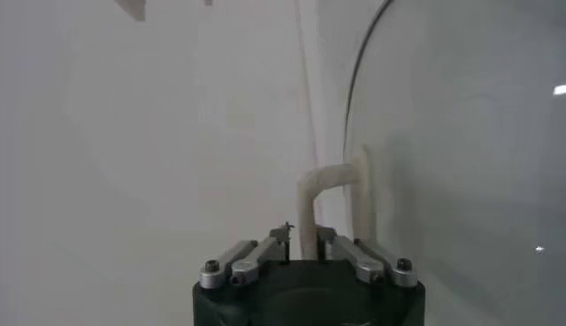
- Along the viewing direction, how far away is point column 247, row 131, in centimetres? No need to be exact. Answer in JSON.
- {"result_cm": 50}
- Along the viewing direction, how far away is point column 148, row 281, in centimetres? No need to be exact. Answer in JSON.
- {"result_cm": 51}
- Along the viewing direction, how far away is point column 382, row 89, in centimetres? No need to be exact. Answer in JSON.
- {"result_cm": 22}
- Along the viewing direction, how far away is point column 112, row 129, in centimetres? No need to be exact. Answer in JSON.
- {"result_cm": 48}
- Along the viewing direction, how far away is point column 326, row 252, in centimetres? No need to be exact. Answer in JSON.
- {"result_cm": 20}
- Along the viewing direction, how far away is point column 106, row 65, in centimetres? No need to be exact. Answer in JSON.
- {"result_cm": 47}
